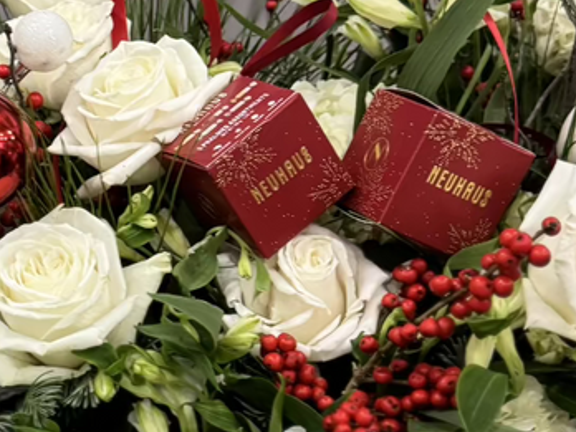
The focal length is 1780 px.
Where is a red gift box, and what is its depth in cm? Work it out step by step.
Location: (257, 164)
Edges: (189, 124), (331, 206)
Apparent size = sqrt((331 - 189)**2 + (206 - 124)**2) = 164 px
True size ~ 7.7 cm
Depth = focal length * true size / apparent size = 1780 * 7.7 / 164 = 83.6 cm
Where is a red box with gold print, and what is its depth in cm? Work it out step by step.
Location: (432, 172)
Edges: (353, 141), (510, 204)
Apparent size = sqrt((510 - 353)**2 + (204 - 141)**2) = 169 px
True size ~ 7.9 cm
Depth = focal length * true size / apparent size = 1780 * 7.9 / 169 = 83.2 cm
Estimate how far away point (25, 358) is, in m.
0.81
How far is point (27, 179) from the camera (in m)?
0.85
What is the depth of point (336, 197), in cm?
85.1
